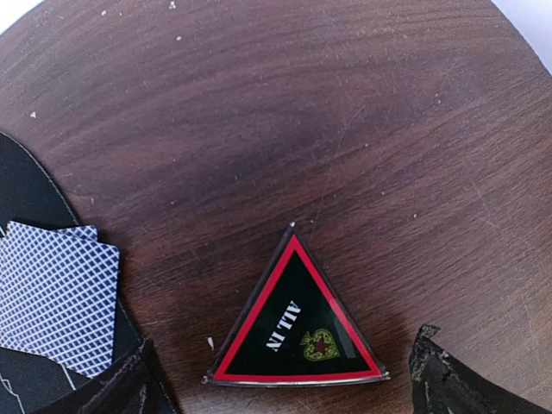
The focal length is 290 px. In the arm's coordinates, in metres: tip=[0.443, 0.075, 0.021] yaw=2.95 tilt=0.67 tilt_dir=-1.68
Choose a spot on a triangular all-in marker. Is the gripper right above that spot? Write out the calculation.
Triangular all-in marker: at (293, 319)
Where the gripper would land: (284, 361)
Error right in the image ~ 0.003 m
Error up in the image ~ 0.016 m
Image right, in the arm's axes = (cos(yaw), sin(yaw)) = (cos(2.95), sin(2.95)) = (-0.982, 0.190)
Image up, in the arm's axes = (-sin(yaw), cos(yaw)) = (-0.190, -0.982)
Move = error right * image right + error up * image up = 0.003 * (-0.982, 0.190) + 0.016 * (-0.190, -0.982) = (-0.006, -0.015) m
Goal = tip + move = (0.443, 0.075) + (-0.006, -0.015) = (0.437, 0.060) m
Length of the move = sqrt((-0.006)**2 + (-0.015)**2) = 0.016 m
Lined up (within 0.02 m)? 0.016 < 0.02, so yes
